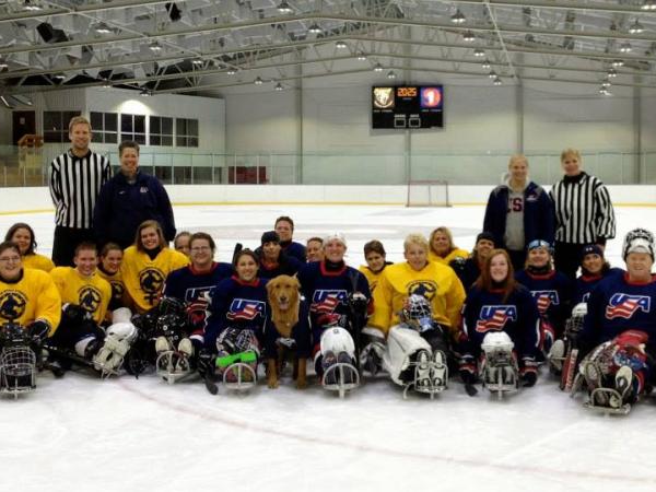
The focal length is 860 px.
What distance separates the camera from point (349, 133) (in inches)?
1312

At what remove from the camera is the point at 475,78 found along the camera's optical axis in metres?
32.1

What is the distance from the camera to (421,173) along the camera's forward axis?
29.6m

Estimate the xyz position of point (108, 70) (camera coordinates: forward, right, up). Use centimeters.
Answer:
(3222, -829, 664)

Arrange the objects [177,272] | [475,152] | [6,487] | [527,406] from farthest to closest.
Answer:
[475,152]
[177,272]
[527,406]
[6,487]

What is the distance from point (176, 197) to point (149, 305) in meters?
22.7

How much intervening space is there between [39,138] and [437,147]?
1472cm

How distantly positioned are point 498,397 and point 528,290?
2.51 feet

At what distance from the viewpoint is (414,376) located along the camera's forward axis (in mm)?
4527

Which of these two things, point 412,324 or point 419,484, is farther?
point 412,324

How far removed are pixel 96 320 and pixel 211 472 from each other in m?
2.17

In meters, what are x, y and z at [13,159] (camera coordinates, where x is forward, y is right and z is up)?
(22.86, -8.45, 2.34)

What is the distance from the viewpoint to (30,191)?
74.3 ft

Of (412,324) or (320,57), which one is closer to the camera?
(412,324)

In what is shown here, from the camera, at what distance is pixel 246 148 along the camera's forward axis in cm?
3486

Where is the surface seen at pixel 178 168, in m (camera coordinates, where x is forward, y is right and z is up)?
(28.12, -4.92, 2.54)

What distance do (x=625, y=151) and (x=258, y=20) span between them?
16531 millimetres

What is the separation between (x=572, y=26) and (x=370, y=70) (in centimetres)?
865

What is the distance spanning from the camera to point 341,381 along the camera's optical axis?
4513mm

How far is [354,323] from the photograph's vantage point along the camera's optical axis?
486 cm

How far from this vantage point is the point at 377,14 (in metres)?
26.4

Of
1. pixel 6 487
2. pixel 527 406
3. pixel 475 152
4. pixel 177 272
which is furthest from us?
pixel 475 152

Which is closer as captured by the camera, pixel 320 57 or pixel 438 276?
pixel 438 276
